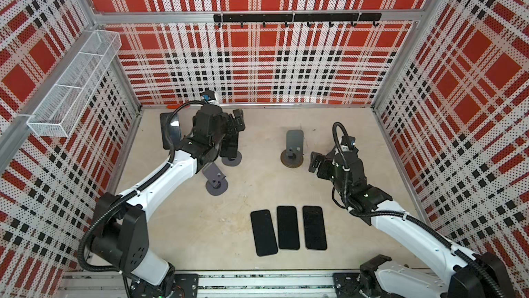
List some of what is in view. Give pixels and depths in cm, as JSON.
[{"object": "black phone", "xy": [287, 217], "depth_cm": 87.7}, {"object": "brown base phone stand", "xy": [293, 156], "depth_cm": 103.0}, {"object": "white wire mesh basket", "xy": [101, 47], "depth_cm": 91.2}, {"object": "black hook rail", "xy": [263, 18], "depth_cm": 89.7}]
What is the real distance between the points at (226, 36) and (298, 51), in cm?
30.5
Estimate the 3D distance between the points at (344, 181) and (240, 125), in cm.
32.8
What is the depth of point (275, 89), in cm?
123.8
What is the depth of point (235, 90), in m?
1.236
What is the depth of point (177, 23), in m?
0.950
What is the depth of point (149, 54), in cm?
104.9
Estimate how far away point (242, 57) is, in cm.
107.9
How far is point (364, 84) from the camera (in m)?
1.190
